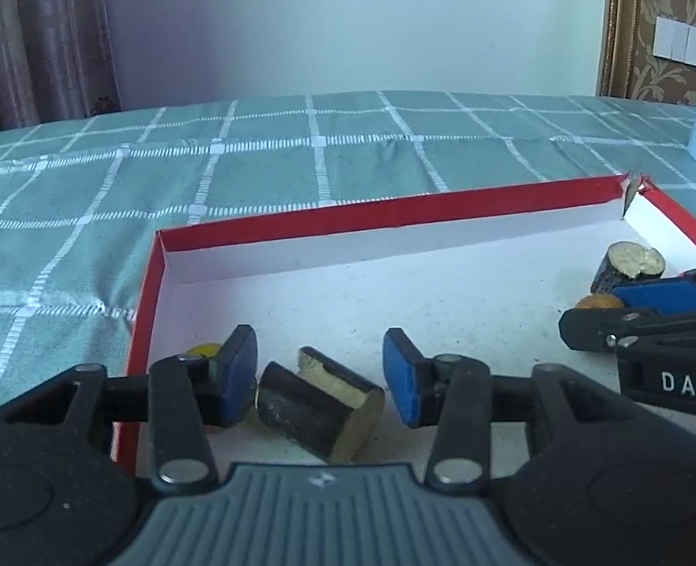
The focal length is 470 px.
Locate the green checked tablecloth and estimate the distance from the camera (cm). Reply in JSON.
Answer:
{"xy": [273, 153], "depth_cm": 38.4}

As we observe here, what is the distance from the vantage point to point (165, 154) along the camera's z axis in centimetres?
38.3

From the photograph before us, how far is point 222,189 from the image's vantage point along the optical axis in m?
0.334

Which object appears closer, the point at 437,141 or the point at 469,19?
the point at 437,141

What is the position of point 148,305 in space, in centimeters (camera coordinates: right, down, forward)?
(-8.7, 1.1, 19.3)

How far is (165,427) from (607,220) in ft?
1.024

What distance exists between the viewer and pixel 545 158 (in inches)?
15.21

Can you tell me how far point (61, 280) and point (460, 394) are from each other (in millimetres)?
246

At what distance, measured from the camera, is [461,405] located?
8.4cm

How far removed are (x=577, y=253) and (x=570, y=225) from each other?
2.8cm

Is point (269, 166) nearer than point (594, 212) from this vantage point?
No

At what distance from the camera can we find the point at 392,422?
0.178 metres

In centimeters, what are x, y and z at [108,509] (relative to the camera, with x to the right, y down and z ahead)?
(-3.1, 3.1, 5.1)

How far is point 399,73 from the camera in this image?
0.990 meters

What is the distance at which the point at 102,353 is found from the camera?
20.1 cm

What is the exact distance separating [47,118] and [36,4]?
11.17 inches

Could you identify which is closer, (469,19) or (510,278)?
(510,278)

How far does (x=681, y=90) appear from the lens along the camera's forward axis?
0.795 metres
